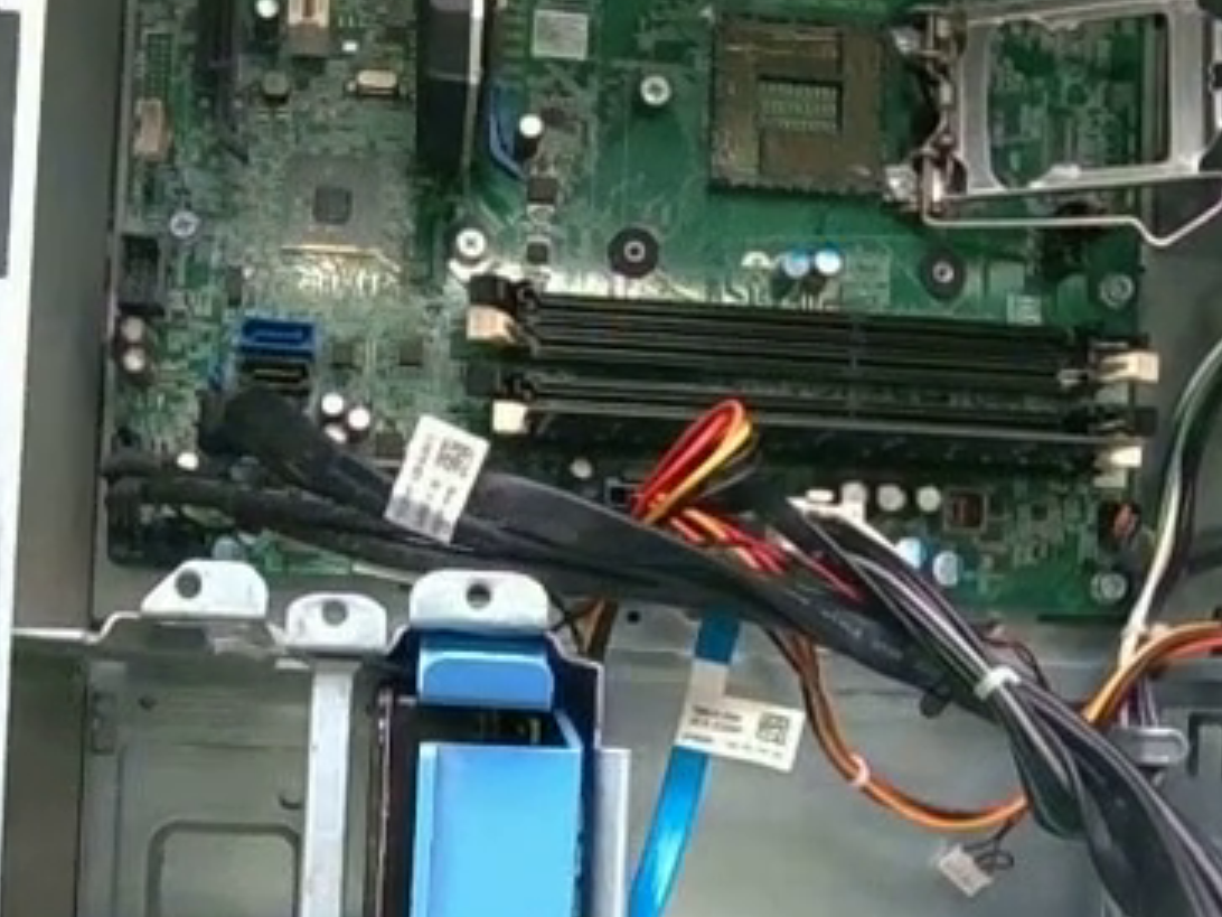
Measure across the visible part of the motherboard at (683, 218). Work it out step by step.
Actual size ≈ 23.2 cm
Opposite edges: (120, 210), (1131, 225)
Apparent size = √((1131 - 120)² + (225 - 210)²) = 1011 px
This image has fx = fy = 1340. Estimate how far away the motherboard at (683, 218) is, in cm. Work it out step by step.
Distance = focal length × actual size / apparent size = 1340 × 23.2 / 1011 = 30.7 cm
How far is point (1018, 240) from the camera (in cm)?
31.9
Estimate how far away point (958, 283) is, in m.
0.317
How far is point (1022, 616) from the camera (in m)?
0.321
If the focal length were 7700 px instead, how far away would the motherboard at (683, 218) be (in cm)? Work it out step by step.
Distance = focal length × actual size / apparent size = 7700 × 23.2 / 1011 = 176.7 cm
